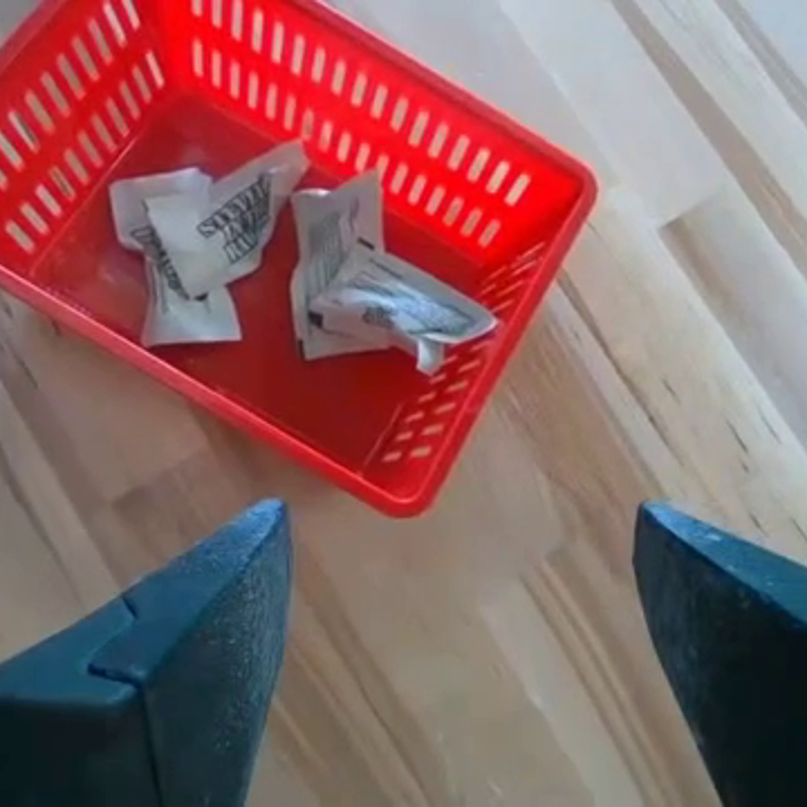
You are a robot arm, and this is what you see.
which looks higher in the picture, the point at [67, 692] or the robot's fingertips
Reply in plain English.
The robot's fingertips are higher in the picture.
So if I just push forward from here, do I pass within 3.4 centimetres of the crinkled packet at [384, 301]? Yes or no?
Yes.
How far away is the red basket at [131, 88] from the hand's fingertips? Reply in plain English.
The fingertips are 19.6 centimetres from the red basket.
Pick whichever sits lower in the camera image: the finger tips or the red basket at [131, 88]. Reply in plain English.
In the camera image, the finger tips appear lower than the red basket at [131, 88].
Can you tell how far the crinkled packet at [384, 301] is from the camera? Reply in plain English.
I'd estimate 21.6 centimetres.
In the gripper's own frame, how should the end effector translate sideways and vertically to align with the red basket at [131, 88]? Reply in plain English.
It's 9.8 centimetres left and 7.0 centimetres up.
